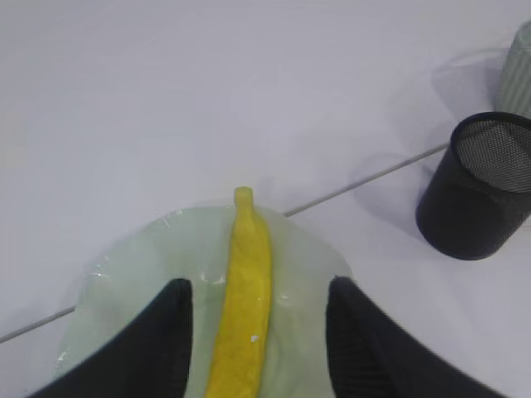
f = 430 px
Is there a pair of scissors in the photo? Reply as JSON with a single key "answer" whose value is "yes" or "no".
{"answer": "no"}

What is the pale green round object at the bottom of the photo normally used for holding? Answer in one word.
Food

Please state the horizontal and vertical adjustment that aligns the gripper's axis with the point seen at (518, 71). Reply in plain English.
I'd say 24.7 centimetres right and 3.5 centimetres up.

How far apart are the fingertips and the banana seen at (247, 306)? Reply in plain English.
About 20.6 centimetres from the banana seen at (247, 306).

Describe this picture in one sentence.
A yellow banana-shaped object lies on a pale green plate on a white surface, with a black mesh cup to the right and two dark gripper fingers at the bottom edge.

How far off are the gripper fingertips from the pen holder seen at (483, 187)? Reply in plain English.
About 25.1 centimetres straight-line.

